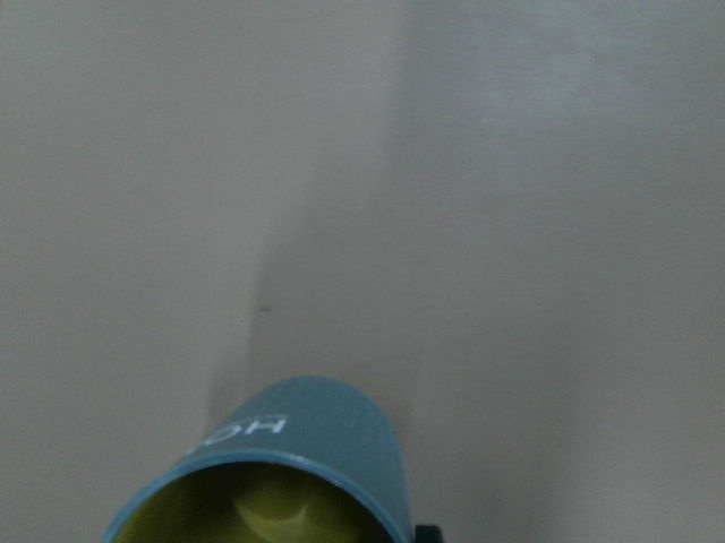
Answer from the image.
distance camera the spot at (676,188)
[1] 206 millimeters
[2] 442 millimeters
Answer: [1] 206 millimeters
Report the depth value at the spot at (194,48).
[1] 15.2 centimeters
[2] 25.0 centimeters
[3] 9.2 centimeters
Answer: [2] 25.0 centimeters
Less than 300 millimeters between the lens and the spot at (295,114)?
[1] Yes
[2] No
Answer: [1] Yes
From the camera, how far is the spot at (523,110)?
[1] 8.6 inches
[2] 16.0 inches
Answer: [1] 8.6 inches
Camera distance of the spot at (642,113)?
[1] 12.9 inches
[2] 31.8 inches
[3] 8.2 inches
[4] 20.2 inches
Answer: [3] 8.2 inches
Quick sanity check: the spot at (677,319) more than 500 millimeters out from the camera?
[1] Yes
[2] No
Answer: [2] No
